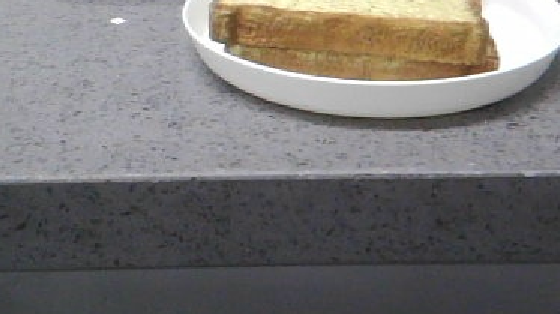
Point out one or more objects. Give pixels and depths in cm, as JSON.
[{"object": "white round plate", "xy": [523, 20], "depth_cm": 38.3}]
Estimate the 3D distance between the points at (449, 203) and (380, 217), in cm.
2.5
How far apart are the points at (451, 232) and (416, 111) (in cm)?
4.7
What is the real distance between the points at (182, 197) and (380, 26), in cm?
10.3
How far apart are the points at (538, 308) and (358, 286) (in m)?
0.078
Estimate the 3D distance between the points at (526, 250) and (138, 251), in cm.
14.4
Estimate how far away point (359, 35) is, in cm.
29.9
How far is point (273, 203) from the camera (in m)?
0.265
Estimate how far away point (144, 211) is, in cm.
26.4
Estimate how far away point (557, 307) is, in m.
0.313
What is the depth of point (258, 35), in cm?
31.0
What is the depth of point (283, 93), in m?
0.294
